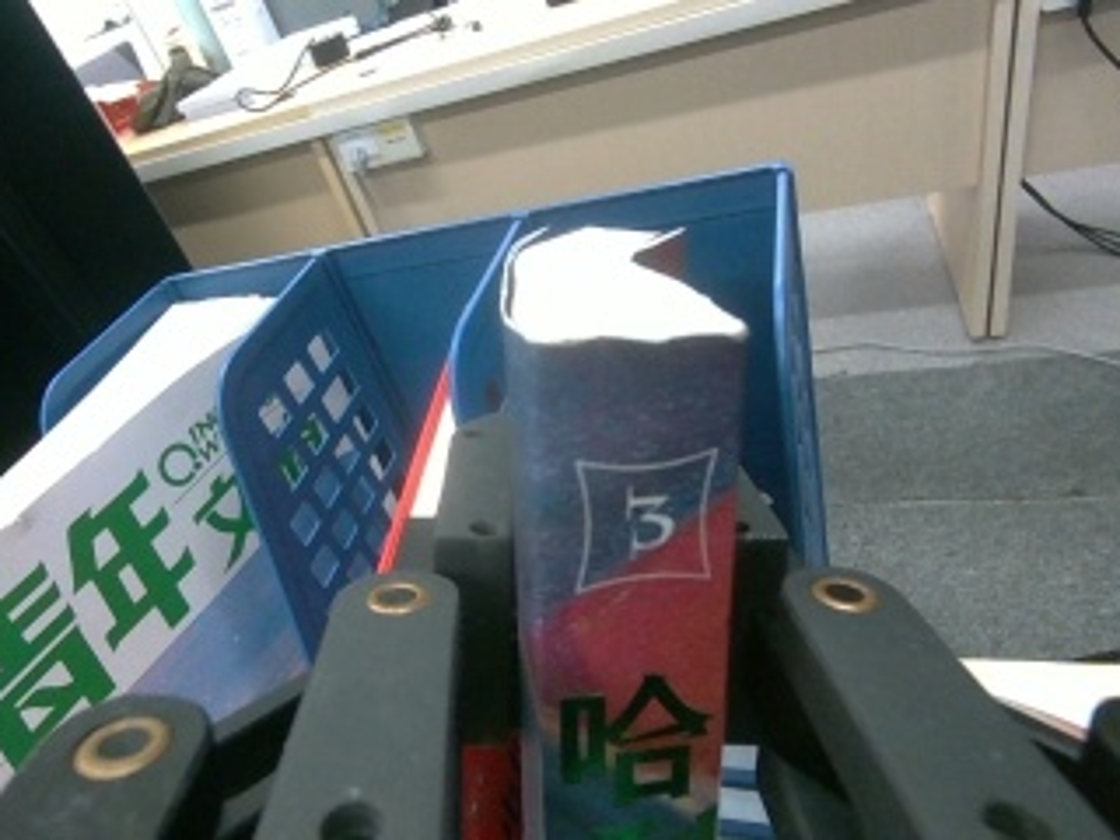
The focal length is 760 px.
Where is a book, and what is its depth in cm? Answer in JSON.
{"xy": [621, 341], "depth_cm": 6.2}
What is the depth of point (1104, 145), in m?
1.22
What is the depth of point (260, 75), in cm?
174.4
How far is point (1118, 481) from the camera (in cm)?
117.1
